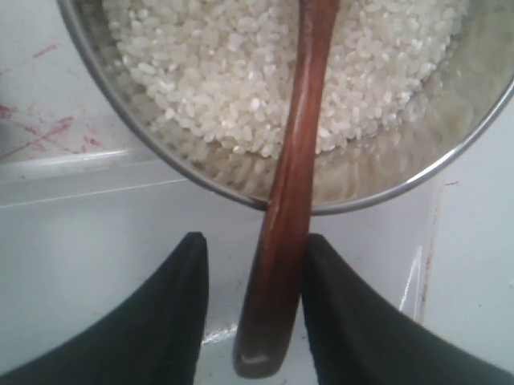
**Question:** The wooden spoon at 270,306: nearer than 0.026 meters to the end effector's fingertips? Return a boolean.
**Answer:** True

